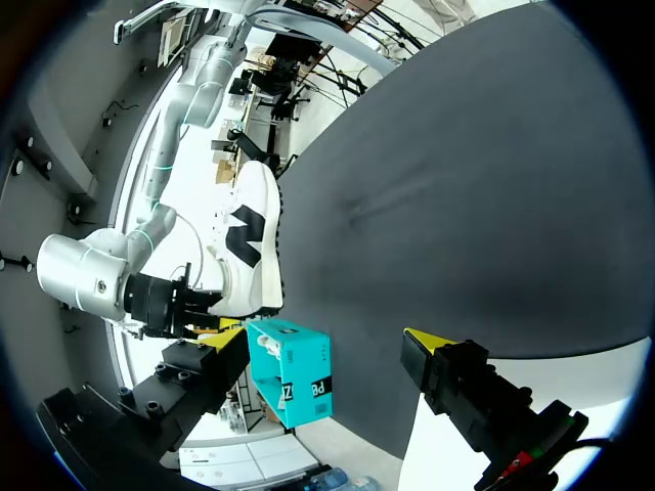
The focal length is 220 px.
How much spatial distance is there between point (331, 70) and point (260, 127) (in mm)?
3112

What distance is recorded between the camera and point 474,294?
10.79 inches

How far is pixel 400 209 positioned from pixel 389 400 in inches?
16.48

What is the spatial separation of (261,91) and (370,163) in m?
4.040

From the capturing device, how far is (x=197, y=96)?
0.406 metres

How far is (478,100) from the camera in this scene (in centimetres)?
24.4

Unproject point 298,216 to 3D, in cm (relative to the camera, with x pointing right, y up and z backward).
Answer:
(-10.3, 13.1, -81.0)

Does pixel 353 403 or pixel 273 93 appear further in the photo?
pixel 273 93

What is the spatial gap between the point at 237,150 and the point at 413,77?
3.303 meters

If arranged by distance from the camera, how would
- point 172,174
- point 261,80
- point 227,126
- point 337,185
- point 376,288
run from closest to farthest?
1. point 376,288
2. point 337,185
3. point 261,80
4. point 172,174
5. point 227,126

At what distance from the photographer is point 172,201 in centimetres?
276.4

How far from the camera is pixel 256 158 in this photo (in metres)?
2.353

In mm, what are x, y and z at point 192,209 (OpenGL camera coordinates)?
(-2113, 665, -2942)

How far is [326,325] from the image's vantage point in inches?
23.96

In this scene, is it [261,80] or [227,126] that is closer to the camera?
[261,80]

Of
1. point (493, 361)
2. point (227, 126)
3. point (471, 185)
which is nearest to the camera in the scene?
point (493, 361)

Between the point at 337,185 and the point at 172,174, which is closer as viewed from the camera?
the point at 337,185

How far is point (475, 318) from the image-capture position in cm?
26.6

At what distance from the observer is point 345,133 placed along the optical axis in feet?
1.904

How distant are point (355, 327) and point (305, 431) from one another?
291.3 centimetres

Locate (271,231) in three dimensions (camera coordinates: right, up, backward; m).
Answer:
(-0.087, 0.031, -0.344)

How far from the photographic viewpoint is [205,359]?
64 mm

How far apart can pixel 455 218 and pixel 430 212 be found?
0.054 metres
